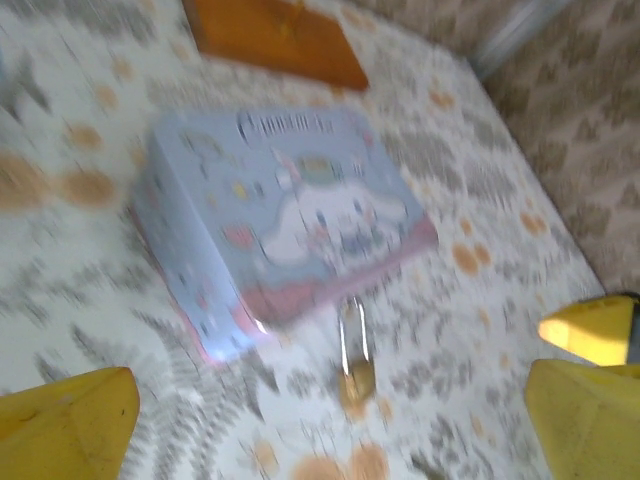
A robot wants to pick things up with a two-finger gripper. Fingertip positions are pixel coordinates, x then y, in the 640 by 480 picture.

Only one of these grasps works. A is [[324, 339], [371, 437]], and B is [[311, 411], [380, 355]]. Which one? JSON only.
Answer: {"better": "B", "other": "blocked"}

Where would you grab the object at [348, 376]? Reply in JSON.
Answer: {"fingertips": [[334, 350], [369, 419]]}

